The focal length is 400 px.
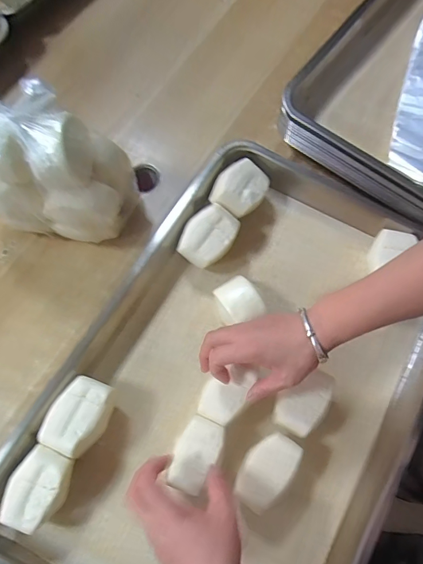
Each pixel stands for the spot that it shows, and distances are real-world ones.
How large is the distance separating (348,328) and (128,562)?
1.152ft

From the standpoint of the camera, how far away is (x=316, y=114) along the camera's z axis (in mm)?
620

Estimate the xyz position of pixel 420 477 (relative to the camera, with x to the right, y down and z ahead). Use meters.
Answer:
(0.323, 0.303, 0.562)

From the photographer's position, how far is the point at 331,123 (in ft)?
2.02

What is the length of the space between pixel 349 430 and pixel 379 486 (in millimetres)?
74

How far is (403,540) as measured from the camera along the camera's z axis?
0.66 meters

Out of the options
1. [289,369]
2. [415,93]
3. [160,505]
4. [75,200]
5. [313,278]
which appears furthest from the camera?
[415,93]

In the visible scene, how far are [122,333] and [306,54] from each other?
0.58 metres

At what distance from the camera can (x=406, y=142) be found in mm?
563

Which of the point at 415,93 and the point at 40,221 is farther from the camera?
the point at 415,93

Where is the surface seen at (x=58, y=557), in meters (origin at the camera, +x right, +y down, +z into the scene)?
(-0.168, 0.304, 0.413)

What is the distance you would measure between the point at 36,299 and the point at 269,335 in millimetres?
332

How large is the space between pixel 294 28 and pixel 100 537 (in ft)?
2.80

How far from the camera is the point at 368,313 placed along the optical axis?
36.2 cm

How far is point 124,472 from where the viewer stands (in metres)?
0.46

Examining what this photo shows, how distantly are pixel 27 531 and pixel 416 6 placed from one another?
0.92 metres

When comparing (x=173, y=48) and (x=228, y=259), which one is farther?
(x=173, y=48)

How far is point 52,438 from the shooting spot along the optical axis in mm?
417

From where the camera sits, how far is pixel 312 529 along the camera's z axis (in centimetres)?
42.4

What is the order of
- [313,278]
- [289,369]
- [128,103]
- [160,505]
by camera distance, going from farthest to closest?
[128,103], [313,278], [289,369], [160,505]

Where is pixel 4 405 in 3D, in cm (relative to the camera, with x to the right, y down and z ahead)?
(-25.8, 15.7, 49.7)

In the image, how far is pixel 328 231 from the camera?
0.58 metres

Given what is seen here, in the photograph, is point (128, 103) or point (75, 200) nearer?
point (75, 200)
